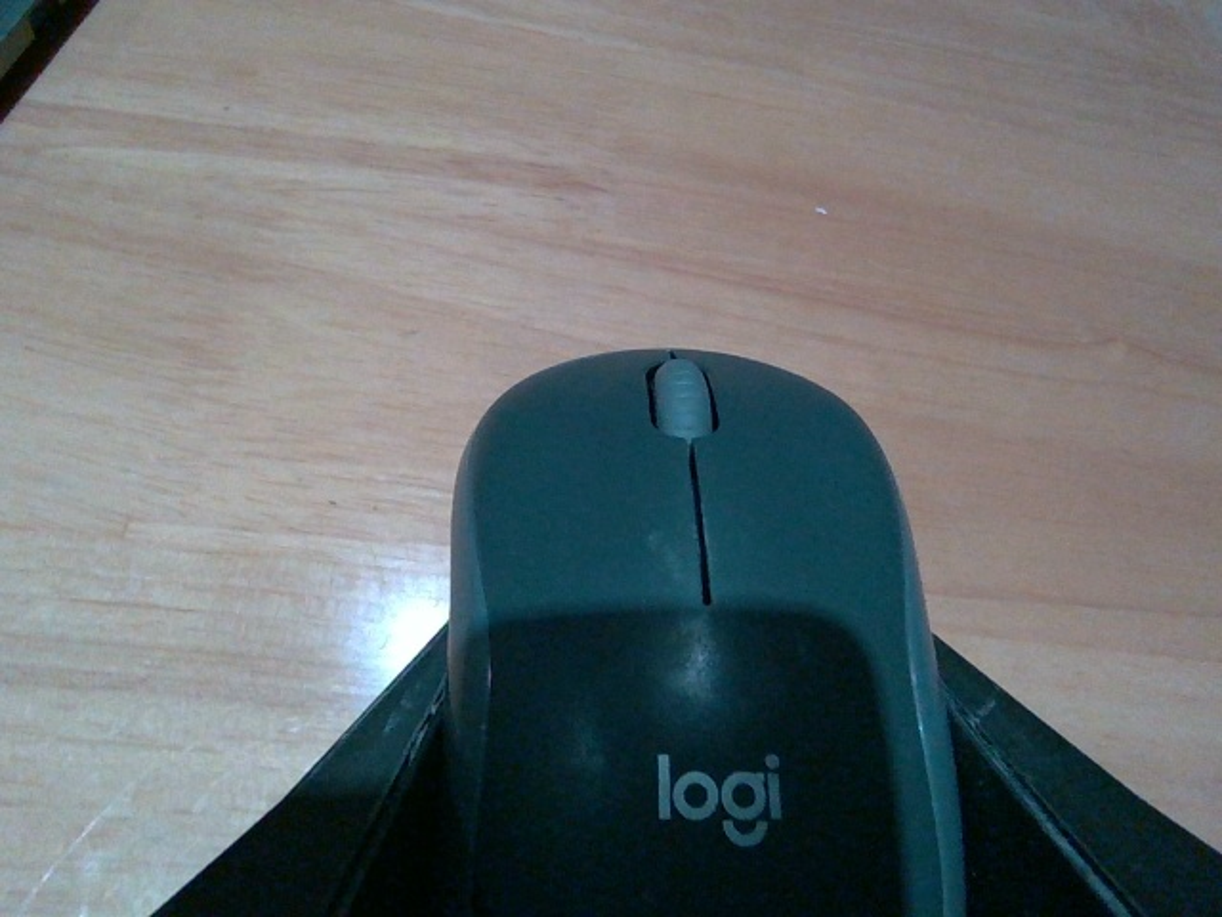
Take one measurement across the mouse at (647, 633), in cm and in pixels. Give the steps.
Physical span ≈ 5.1 cm
Edges: (449, 633), (928, 633)
Apparent span = 928 − 449 = 479 px
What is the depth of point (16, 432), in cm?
12.1
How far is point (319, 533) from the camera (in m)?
0.121
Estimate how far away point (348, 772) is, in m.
0.069
